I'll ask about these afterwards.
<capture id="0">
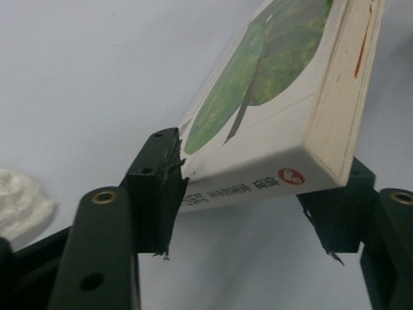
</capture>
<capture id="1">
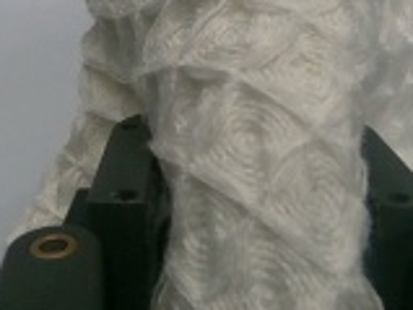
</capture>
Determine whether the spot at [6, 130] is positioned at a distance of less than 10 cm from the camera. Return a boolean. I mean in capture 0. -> false
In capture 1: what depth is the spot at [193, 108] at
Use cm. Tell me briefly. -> It's 8.1 cm away.
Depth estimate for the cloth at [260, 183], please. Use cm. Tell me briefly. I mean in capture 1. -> Roughly 7.5 cm from the viewpoint.
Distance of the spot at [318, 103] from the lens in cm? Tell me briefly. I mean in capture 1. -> About 7.9 cm from the camera.
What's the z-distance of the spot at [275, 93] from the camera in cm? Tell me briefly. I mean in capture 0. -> Approximately 9.1 cm.
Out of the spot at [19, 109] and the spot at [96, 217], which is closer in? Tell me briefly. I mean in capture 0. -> The spot at [96, 217] is closer.
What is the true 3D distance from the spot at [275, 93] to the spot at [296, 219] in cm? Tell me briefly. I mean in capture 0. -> Straight line: 10.6 cm.
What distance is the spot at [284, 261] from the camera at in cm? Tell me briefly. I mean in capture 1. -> Close to 7.3 cm.
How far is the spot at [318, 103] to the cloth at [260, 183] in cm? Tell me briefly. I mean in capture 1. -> My estimate is 1.4 cm.
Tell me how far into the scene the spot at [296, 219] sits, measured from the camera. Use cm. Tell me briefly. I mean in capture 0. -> It's roughly 17.2 cm from the lens.
